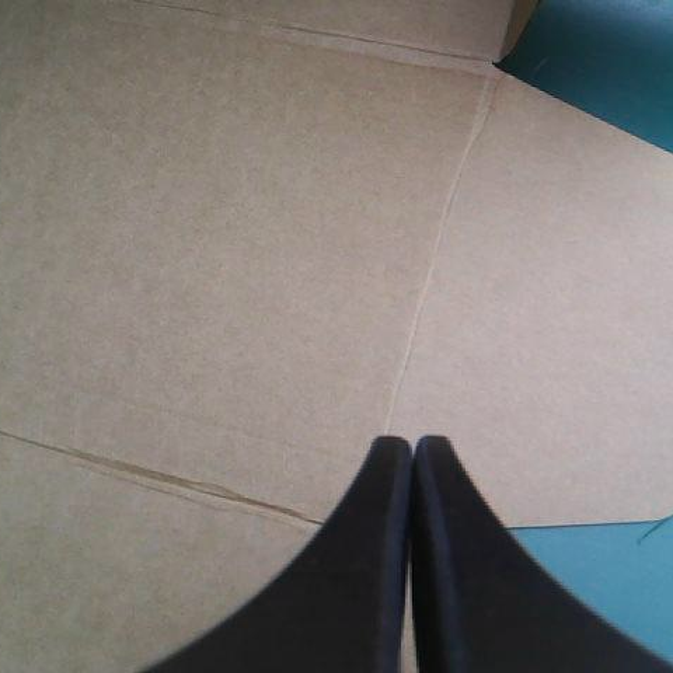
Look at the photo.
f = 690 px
<question>Which way, and how far, should the hand shift sideways to be centered on the lid at x=239, y=239, in centimetres?</question>
<answer>6.4 cm to the left</answer>
<question>Checking: how far is the lid at x=239, y=239 from my camera right now, in centimetres?</question>
<answer>around 26.3 cm</answer>
